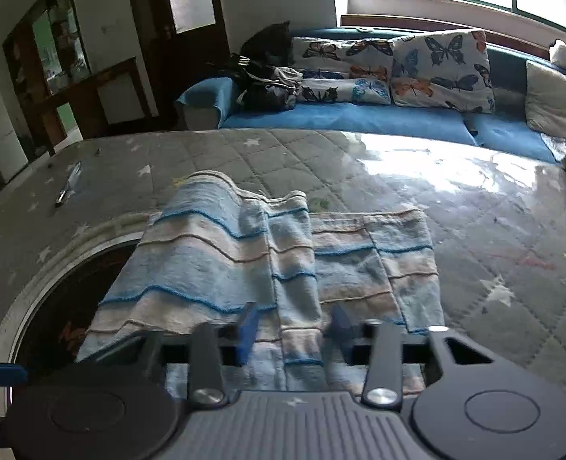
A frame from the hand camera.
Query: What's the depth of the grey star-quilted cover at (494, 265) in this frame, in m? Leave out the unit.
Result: 0.177
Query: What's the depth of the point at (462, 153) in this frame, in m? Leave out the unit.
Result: 0.297
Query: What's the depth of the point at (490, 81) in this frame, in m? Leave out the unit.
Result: 1.163
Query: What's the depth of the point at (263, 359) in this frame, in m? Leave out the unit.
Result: 0.144
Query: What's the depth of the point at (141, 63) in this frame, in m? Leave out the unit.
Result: 2.068
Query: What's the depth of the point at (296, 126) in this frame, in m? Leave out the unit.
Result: 1.187
